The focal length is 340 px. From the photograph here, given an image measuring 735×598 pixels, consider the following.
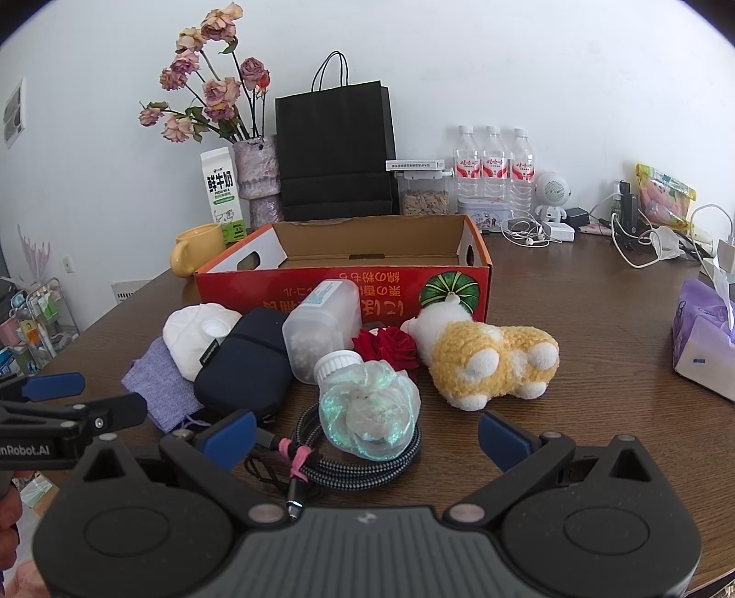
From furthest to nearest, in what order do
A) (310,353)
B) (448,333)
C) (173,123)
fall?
(173,123), (310,353), (448,333)

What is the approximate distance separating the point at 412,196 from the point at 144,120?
27.38 inches

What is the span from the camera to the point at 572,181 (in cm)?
65.5

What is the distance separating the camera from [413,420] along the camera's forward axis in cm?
19.5

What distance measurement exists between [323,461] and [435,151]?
736 millimetres

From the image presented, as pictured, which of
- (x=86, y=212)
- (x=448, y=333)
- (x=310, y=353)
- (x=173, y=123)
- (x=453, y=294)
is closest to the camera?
(x=448, y=333)

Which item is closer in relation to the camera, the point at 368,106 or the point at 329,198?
the point at 368,106

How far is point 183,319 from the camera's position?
0.29 meters

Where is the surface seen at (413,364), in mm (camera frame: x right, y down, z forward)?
(36, 26, 274)

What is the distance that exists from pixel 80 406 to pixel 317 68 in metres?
0.85

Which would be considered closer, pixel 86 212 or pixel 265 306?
pixel 265 306

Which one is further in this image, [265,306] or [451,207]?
[451,207]

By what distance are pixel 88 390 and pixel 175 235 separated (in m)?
0.84

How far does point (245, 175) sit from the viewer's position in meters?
0.70

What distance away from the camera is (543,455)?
0.07m

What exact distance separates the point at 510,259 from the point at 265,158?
57.3cm

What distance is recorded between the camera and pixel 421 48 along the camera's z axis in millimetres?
576

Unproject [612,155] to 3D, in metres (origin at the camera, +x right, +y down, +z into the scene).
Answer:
(0.592, -0.429, 0.587)

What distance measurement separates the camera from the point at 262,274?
34.4 cm

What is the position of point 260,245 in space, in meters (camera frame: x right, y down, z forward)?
(-0.168, -0.136, 0.506)

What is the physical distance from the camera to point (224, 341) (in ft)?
0.94

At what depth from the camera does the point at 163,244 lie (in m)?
1.00

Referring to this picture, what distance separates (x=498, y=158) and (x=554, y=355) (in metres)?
0.60
